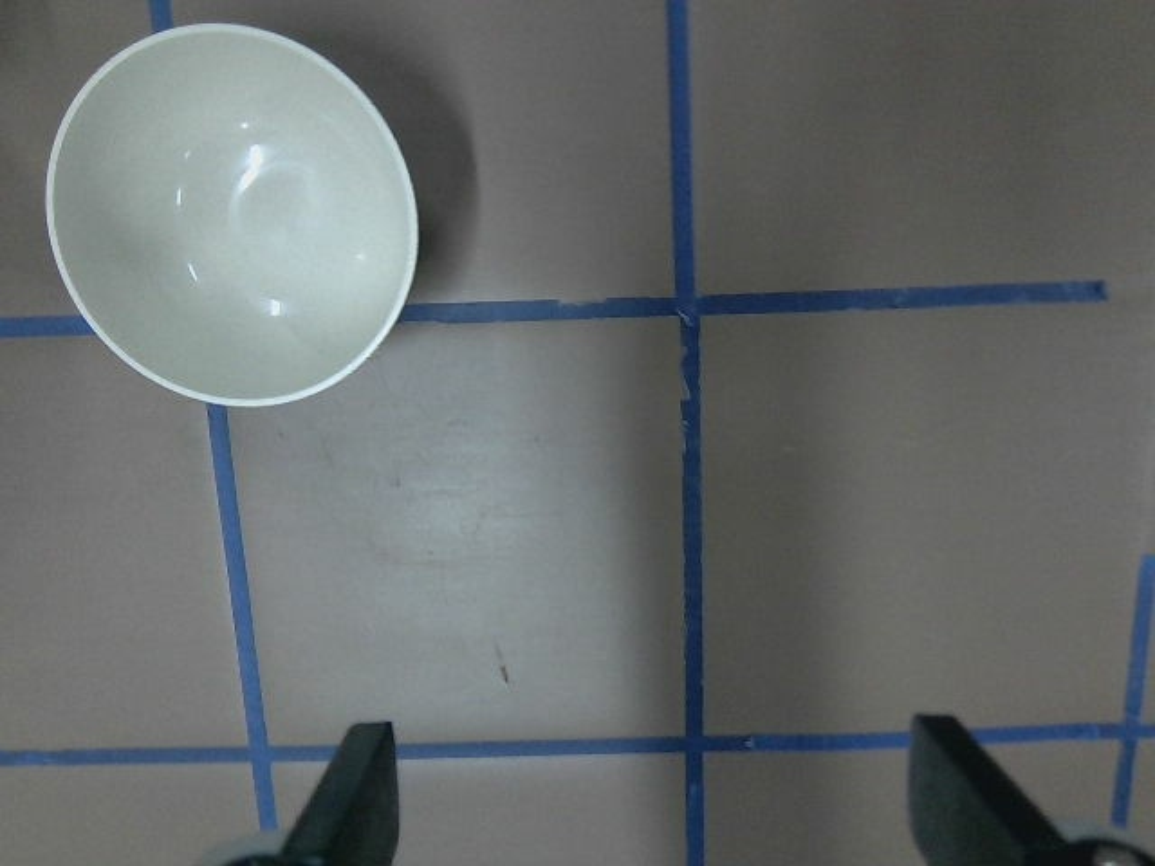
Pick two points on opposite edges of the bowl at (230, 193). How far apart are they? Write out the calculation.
True size ≈ 15.2 cm
Edges: (105, 341), (358, 88)
Apparent size = √((358 − 105)² + (341 − 88)²) = 358 px
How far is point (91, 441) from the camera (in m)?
0.43
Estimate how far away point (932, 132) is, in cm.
39.5
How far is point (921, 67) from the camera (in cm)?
38.9
